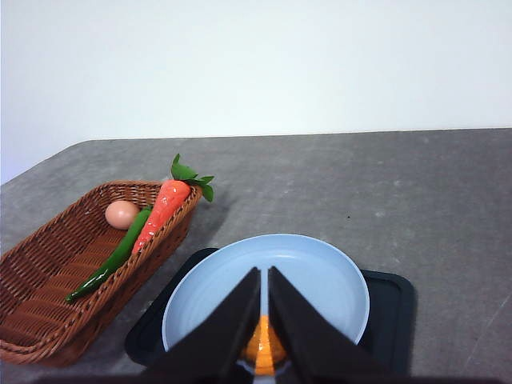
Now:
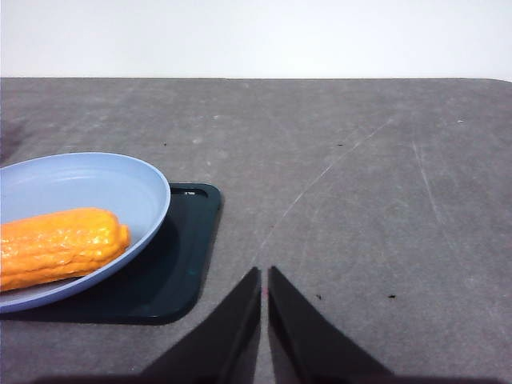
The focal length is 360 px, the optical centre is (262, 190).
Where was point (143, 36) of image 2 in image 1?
[322, 98]
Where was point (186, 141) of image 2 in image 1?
[369, 213]
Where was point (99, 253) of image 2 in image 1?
hidden
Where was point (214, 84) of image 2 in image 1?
[389, 139]
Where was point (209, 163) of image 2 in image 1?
[395, 244]
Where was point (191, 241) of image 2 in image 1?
[389, 344]
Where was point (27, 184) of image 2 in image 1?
[243, 261]
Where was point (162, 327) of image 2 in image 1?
out of view
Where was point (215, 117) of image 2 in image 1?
[396, 183]
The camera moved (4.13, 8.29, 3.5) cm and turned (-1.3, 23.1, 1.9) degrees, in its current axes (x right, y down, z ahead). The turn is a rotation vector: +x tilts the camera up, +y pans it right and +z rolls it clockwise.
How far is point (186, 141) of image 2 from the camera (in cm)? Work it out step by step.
Match in image 1: (369, 213)
Lens distortion: small
Corrected for the turn = (369, 213) rotated by (1.3, -23.1, -1.9) degrees = (221, 203)
Disparity in y = 203 - 141 = 62 px
Pixels from centre = 203 - 190 = 13 px
Depth = (focal length · move down - pixels from centre · move ahead) / disparity = (360 · 8.29 - 13 · 3.5) / 62 = (2984.4 - 45.5) / 62 = 2938.9 / 62 = 47.4 cm
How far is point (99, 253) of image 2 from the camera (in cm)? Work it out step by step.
Match in image 1: hidden, so can't triangulate
Depth ≈ 24.1 cm
